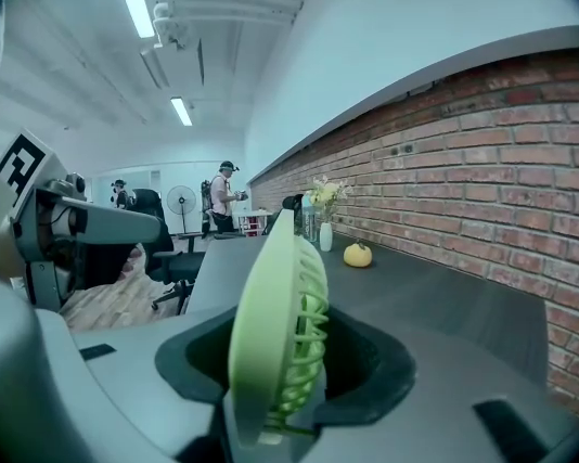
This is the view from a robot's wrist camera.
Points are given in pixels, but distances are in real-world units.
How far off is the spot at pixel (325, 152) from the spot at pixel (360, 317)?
Best guess: 112.4 cm.
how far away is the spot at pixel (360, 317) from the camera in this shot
It's roughly 31.2 cm from the lens.
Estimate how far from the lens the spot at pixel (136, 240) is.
Estimated at 11.4 cm.
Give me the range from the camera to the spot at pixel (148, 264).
Estimated at 111.7 cm.
